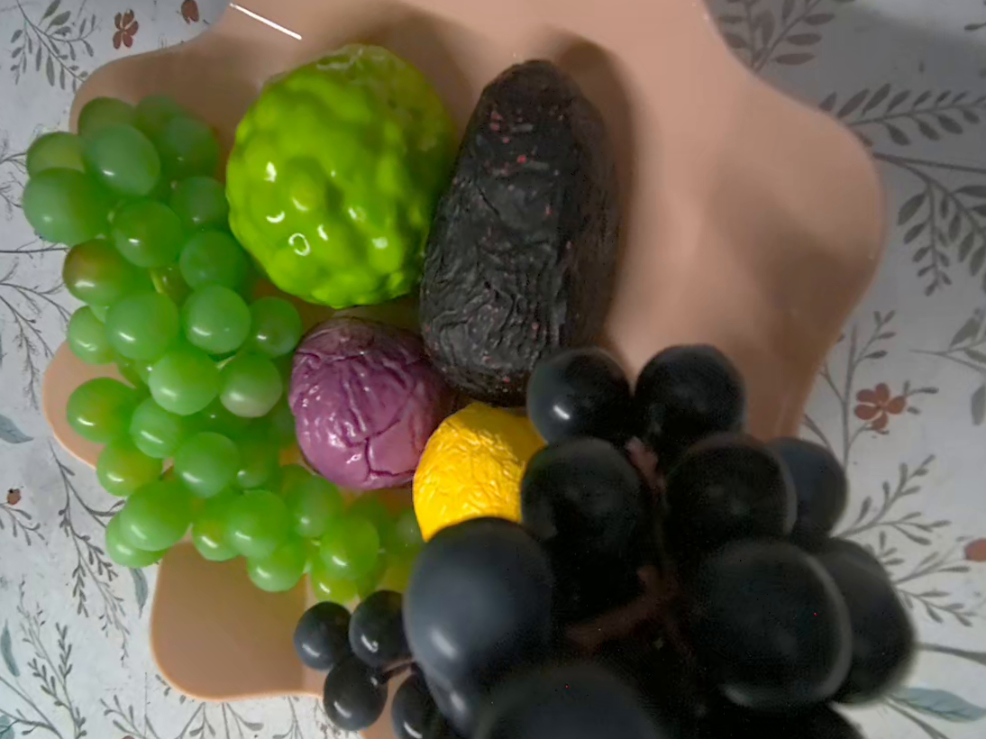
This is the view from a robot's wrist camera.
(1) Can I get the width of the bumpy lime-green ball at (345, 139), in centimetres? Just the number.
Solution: 5.5
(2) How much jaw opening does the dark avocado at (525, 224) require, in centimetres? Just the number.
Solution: 5.2
